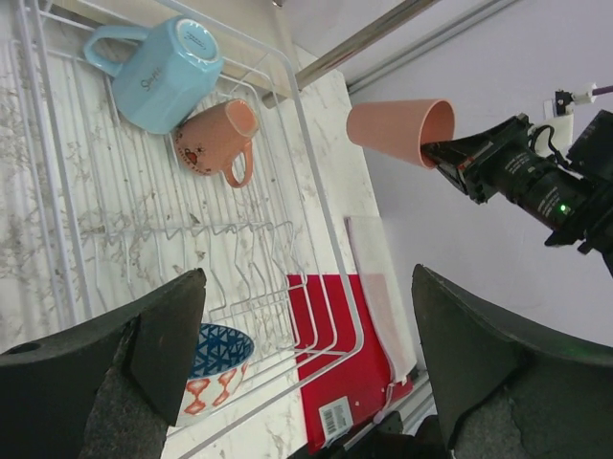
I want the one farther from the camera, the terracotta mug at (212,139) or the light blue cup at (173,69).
terracotta mug
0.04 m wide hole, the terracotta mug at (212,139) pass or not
No
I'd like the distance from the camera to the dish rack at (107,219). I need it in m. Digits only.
0.376
